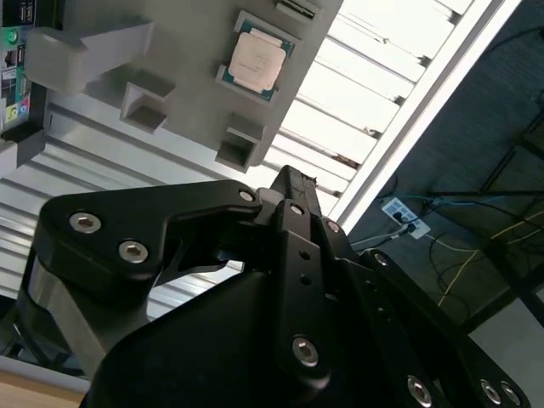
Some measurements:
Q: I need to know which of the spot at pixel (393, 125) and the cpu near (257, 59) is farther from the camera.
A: spot at pixel (393, 125)
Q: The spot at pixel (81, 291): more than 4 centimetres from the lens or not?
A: yep
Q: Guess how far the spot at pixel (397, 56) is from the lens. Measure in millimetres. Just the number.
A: 308
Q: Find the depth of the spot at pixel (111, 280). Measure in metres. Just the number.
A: 0.065
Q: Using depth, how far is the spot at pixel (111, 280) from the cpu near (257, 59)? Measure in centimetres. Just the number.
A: 26.9
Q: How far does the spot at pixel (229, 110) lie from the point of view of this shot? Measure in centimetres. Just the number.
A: 33.4
